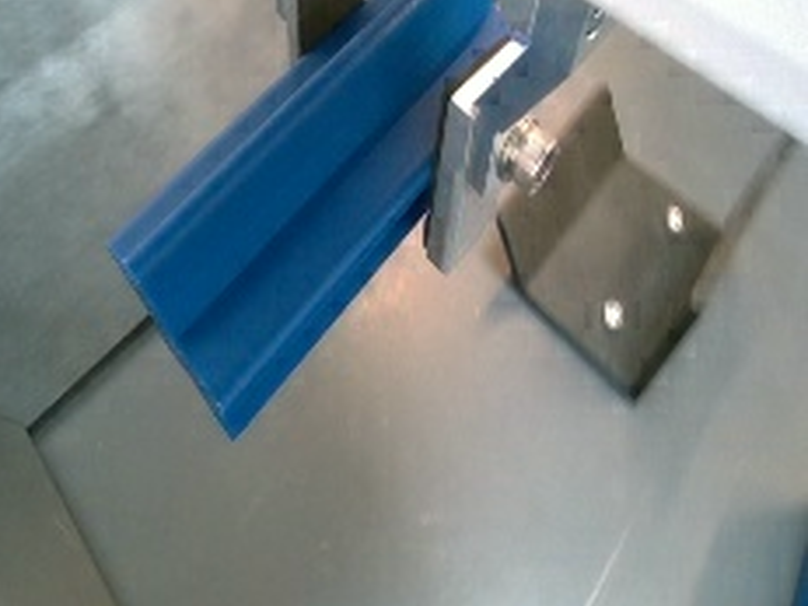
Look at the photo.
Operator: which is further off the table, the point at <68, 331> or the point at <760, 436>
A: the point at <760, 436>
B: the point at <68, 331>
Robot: B
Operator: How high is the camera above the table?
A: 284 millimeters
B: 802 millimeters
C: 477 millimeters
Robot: A
